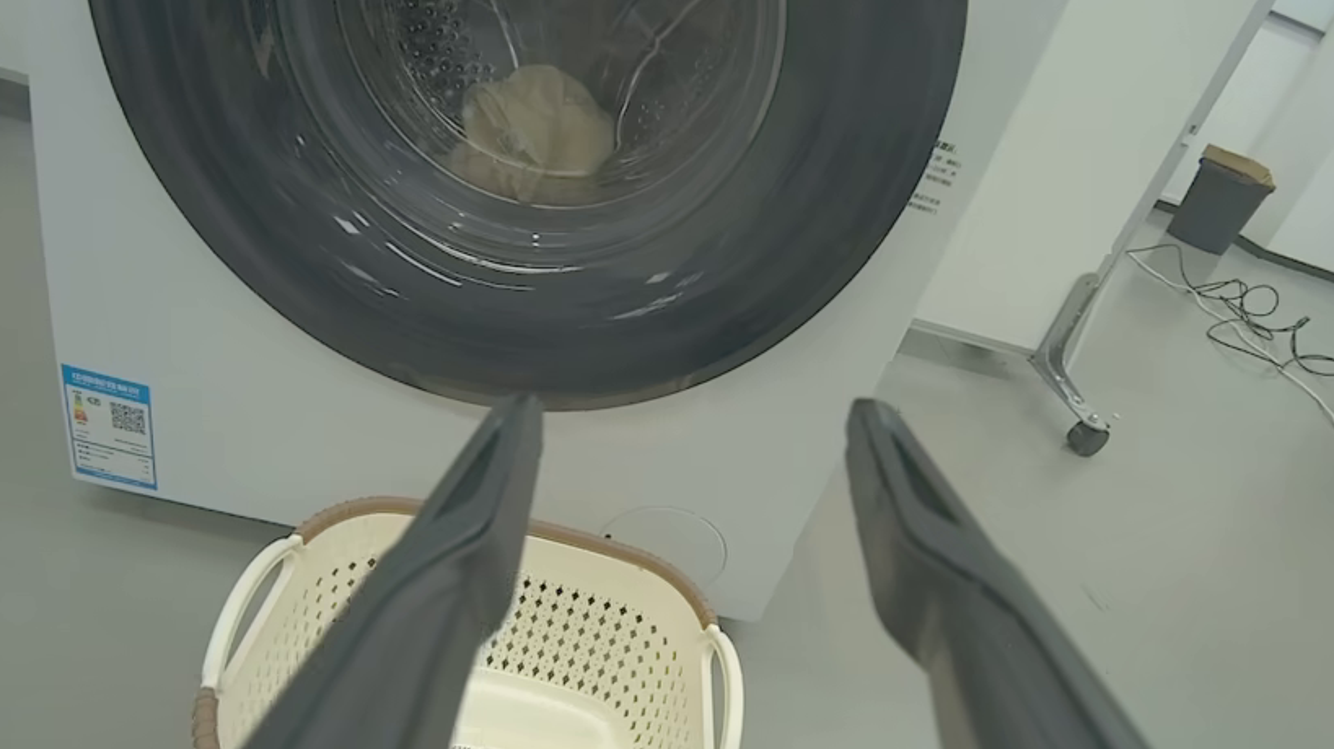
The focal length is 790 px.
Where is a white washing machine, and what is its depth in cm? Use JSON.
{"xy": [461, 165], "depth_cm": 54.6}
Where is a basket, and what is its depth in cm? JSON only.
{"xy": [598, 702], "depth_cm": 57.9}
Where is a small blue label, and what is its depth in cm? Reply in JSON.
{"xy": [106, 401], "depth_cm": 56.6}
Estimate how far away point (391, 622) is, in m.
0.07
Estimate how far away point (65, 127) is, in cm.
47.0
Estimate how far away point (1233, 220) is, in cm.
299.5
